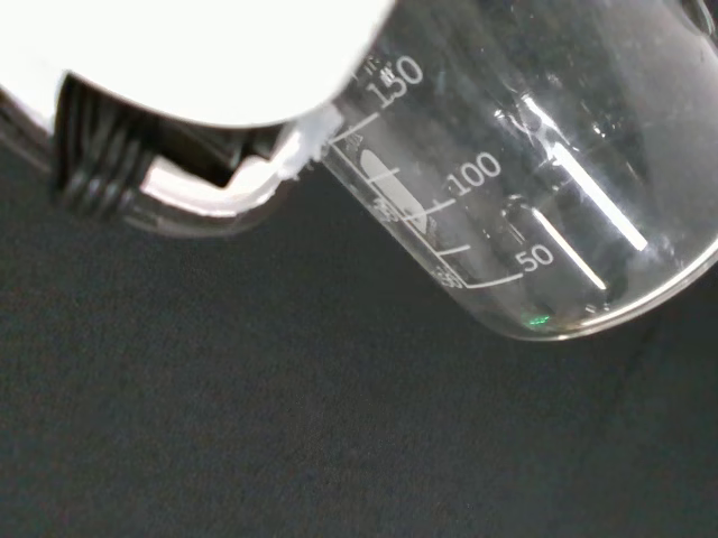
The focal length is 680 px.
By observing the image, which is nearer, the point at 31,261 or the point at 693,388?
the point at 31,261

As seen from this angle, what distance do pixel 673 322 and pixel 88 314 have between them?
0.891 ft

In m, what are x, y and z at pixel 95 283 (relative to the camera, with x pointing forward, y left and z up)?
(0.254, 0.098, -0.005)

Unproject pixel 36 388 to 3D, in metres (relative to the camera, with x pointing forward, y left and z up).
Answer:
(0.254, 0.119, -0.044)

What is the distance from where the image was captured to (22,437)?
25.5cm

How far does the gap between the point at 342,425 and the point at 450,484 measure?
0.064 meters

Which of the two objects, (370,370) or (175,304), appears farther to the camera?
(370,370)

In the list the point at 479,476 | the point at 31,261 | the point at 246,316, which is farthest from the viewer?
the point at 479,476

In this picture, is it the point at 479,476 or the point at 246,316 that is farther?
the point at 479,476

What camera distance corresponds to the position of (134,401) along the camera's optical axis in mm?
266

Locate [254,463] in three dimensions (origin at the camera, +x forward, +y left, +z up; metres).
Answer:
(0.287, 0.045, -0.081)

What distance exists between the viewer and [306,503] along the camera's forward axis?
0.298 meters

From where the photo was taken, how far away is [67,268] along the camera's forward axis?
250 millimetres

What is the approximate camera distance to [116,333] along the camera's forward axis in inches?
10.21

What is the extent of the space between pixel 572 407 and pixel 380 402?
100 mm

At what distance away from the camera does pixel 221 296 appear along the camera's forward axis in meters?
0.270

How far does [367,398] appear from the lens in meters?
0.299

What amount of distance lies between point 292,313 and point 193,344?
0.134 feet

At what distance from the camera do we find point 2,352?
0.248 m

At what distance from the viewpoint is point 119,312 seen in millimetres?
258

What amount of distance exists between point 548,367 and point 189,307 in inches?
6.66

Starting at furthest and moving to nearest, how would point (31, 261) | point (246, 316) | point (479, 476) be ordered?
point (479, 476)
point (246, 316)
point (31, 261)

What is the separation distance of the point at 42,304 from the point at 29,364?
0.023 metres
